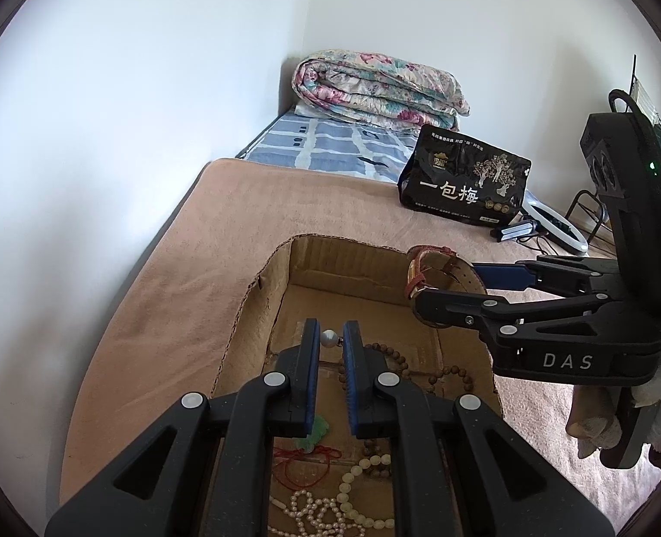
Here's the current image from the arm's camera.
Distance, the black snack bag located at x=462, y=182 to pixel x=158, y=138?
0.459 m.
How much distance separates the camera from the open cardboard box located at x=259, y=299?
0.190 m.
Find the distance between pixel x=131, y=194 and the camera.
0.229 m.
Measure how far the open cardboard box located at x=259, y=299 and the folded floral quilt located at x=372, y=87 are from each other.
0.994 m.
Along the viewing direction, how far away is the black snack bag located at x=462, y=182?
0.392 m.
